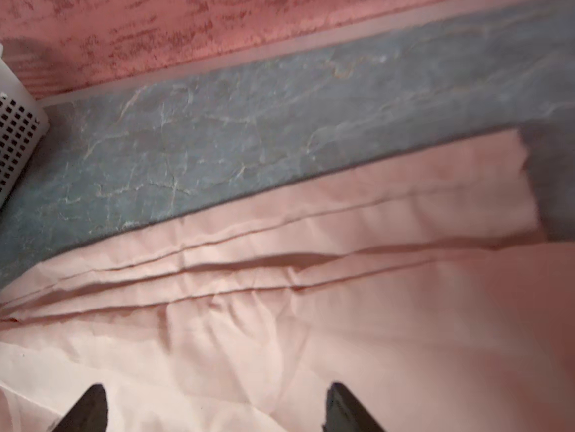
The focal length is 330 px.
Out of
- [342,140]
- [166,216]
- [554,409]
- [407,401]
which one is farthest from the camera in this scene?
[166,216]

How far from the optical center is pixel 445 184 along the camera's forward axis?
0.653 ft

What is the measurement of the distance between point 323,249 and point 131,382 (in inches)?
5.99

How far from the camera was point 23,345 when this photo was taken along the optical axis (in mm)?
224

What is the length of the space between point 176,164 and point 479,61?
0.233 metres

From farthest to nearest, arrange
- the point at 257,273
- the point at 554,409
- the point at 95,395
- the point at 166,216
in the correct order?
the point at 166,216 > the point at 257,273 > the point at 554,409 > the point at 95,395

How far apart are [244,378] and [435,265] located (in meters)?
0.118

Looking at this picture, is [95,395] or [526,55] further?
[526,55]

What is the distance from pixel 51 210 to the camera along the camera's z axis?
1.167ft

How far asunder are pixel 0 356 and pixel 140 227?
15.2cm

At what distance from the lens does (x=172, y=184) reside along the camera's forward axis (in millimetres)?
296

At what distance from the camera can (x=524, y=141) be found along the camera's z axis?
0.211m

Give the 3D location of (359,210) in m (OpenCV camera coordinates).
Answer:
(0.039, -0.003, 0.210)

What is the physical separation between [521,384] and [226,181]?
0.670ft

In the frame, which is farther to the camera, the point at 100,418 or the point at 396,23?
the point at 396,23

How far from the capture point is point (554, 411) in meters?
0.153

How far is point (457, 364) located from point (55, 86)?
61.9cm

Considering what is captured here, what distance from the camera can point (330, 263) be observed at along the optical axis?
20.2 cm

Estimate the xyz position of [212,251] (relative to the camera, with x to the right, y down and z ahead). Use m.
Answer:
(-0.056, 0.024, 0.235)

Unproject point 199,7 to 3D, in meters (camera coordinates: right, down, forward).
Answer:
(-0.087, -0.190, 0.313)

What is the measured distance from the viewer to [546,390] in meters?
0.157

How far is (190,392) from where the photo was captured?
0.201 m
